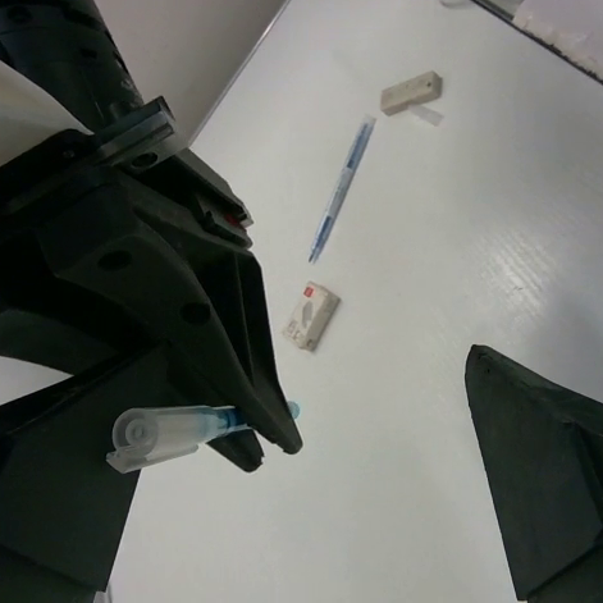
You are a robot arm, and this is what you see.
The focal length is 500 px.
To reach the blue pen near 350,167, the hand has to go right.
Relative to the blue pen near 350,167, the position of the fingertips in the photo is lower.
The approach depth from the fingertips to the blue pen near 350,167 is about 311 mm.
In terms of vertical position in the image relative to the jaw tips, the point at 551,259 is further up.
